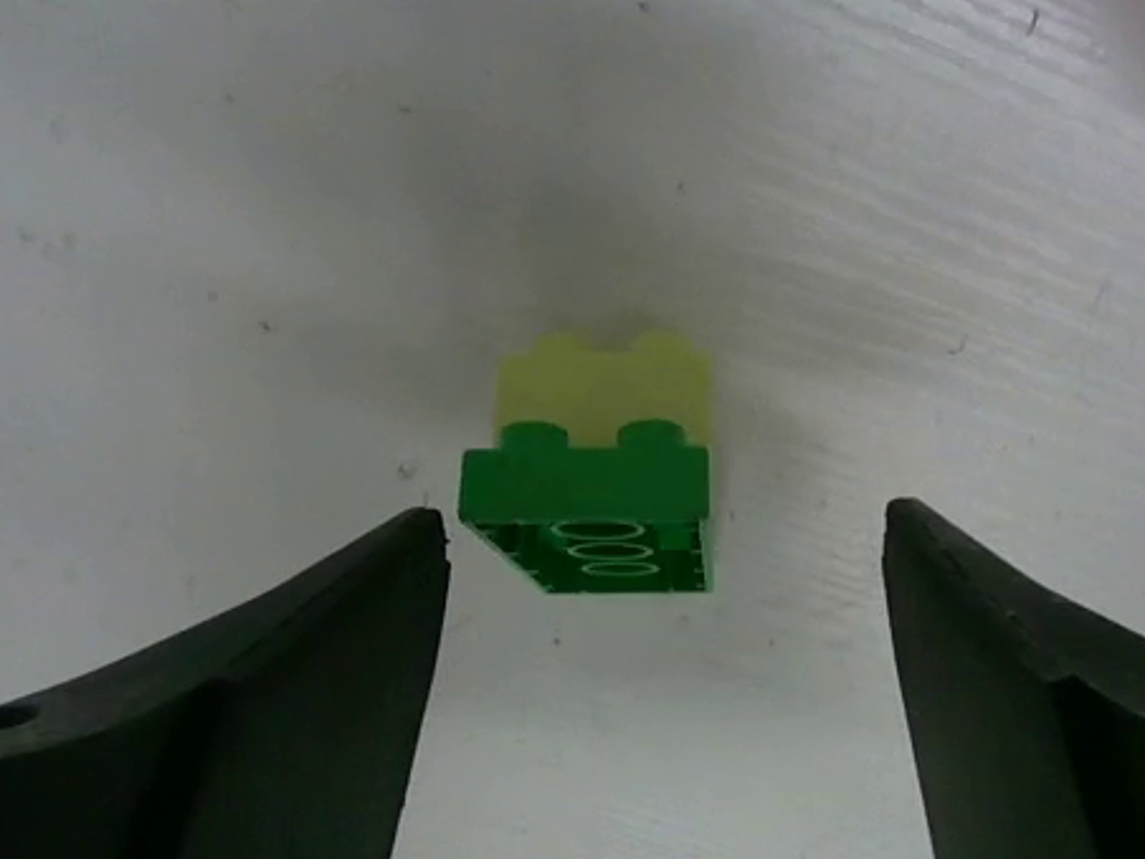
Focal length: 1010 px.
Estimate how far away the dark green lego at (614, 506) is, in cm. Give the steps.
True span: about 3.3 cm
Edges: (459, 506), (708, 506)
Span in the image = 708 - 459 = 249 px
Depth = focal length * true span / span in the image = 1010 * 3.3 / 249 = 13.4 cm
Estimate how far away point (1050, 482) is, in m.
0.183
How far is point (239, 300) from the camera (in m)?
0.172
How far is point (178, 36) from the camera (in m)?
0.157
